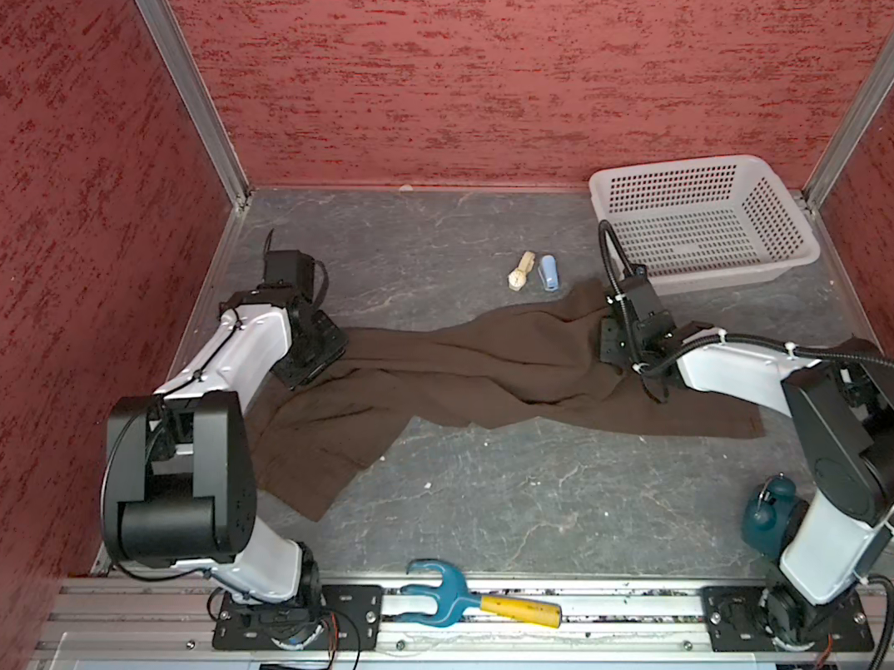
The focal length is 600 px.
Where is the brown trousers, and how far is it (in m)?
(538, 359), 0.964 m
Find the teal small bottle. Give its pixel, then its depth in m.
(765, 520), 0.761 m
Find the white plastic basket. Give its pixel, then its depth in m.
(696, 225), 1.179 m
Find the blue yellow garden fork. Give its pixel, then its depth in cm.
(452, 588), 77.0 cm
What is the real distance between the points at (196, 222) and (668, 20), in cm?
91.0
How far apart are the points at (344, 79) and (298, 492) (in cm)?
67.8
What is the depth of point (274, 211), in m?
1.205
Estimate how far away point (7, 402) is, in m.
0.684
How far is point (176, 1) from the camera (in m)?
0.962
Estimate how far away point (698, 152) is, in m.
1.188
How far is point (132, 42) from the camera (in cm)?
92.6
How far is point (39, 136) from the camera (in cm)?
73.3
